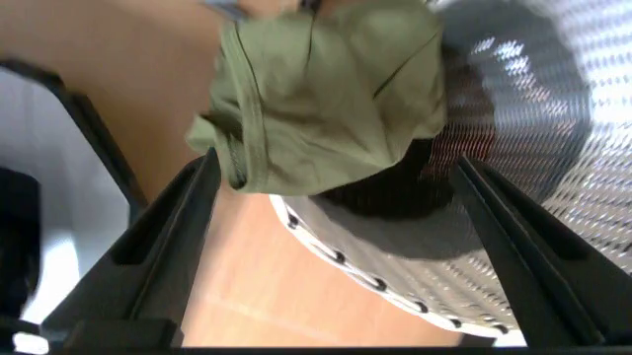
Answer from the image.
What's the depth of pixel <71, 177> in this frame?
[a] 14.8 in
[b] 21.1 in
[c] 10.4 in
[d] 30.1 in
[a] 14.8 in
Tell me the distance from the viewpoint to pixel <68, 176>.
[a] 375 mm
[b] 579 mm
[a] 375 mm
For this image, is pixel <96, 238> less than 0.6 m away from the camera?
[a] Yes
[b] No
[a] Yes
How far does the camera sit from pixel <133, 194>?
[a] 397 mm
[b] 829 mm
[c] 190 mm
[a] 397 mm
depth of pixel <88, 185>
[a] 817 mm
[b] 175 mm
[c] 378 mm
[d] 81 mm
[c] 378 mm
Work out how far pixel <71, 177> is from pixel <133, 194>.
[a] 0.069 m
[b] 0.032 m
[a] 0.069 m
